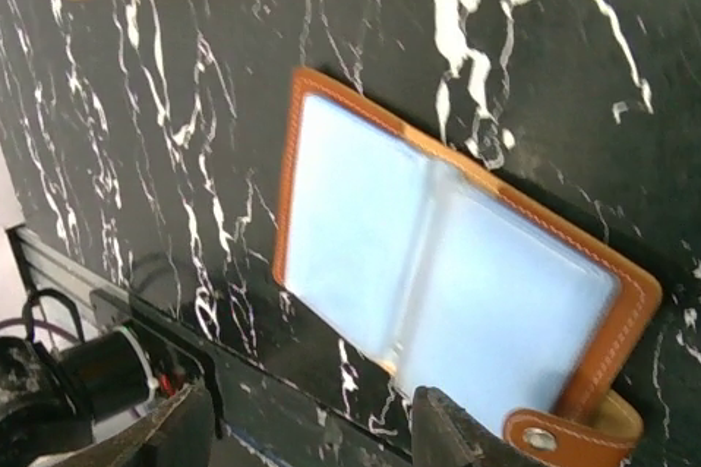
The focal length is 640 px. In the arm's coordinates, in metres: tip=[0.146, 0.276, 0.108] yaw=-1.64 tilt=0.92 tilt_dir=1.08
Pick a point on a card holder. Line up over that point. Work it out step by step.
Card holder: at (470, 290)
Spot straight below the gripper: (517, 294)
Error right in the image ≈ -0.019 m
Error up in the image ≈ -0.006 m
Image right, in the arm's axes = (cos(yaw), sin(yaw)) = (cos(-1.64), sin(-1.64)) = (-0.069, -0.998)
Image up, in the arm's axes = (-sin(yaw), cos(yaw)) = (0.998, -0.069)
Move = error right × image right + error up × image up = -0.019 × (-0.069, -0.998) + (-0.006) × (0.998, -0.069) = (-0.005, 0.019) m
Target = tip + move = (0.146, 0.276) + (-0.005, 0.019) = (0.141, 0.295) m
Length of the move = √((-0.005)² + 0.019²) = 0.01965 m
Already lined up (within 0.02 m)? 0.01965 < 0.02, so yes
